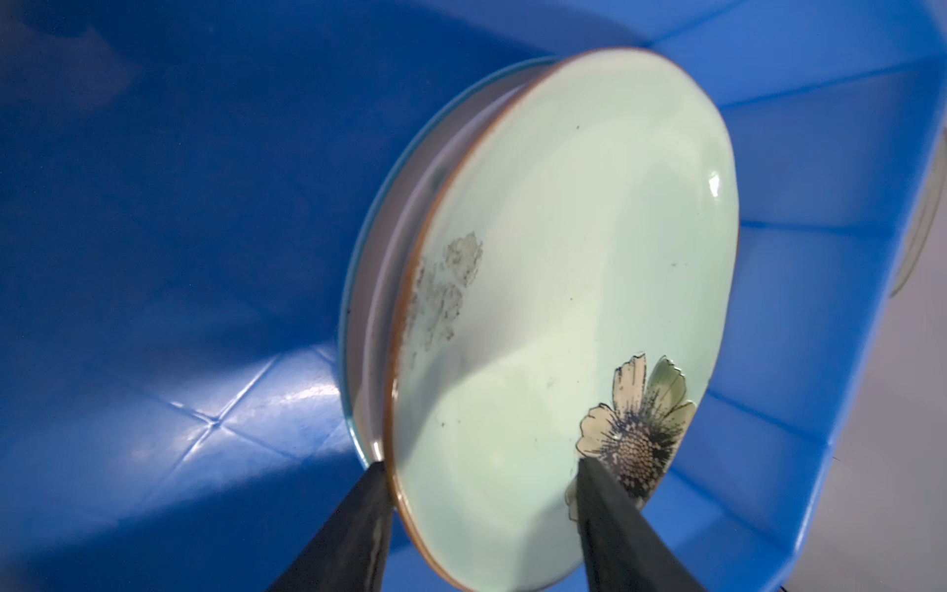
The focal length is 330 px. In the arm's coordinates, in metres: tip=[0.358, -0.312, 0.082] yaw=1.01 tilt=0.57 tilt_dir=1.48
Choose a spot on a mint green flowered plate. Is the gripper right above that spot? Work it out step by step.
Mint green flowered plate: at (564, 257)
Going straight down, the gripper lands at: (451, 449)
Offset right in the picture ≈ 0.049 m
Offset up in the picture ≈ 0.055 m
Picture right, in the arm's axes = (cos(yaw), sin(yaw)) = (cos(1.01), sin(1.01)) = (0.532, 0.847)
Picture up, in the arm's axes = (-sin(yaw), cos(yaw)) = (-0.847, 0.532)
Move = offset right · picture right + offset up · picture up = 0.049 · (0.532, 0.847) + 0.055 · (-0.847, 0.532) = (-0.021, 0.071) m
New position = tip + move = (0.358, -0.312) + (-0.021, 0.071) = (0.337, -0.241) m
Length of the move = √((-0.021)² + 0.071²) = 0.074 m
Lined up (within 0.02 m)? 0.074 ≥ 0.02, so no
